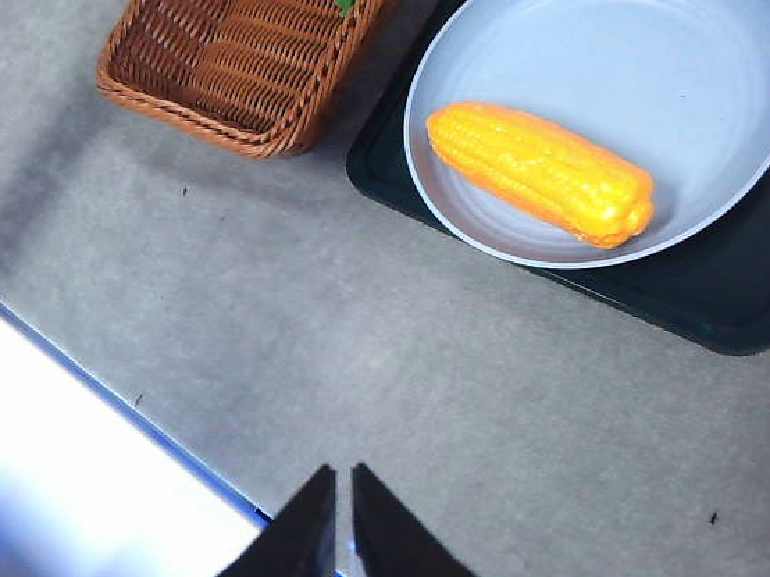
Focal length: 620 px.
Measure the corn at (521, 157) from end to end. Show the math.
Physical size ≈ 13.3 cm
Edges: (433, 112), (647, 222)
Apparent size = √((647 - 433)² + (222 - 112)²) = 241 px
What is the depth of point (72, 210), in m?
0.515
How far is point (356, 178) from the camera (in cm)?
40.9
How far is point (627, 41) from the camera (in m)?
0.359
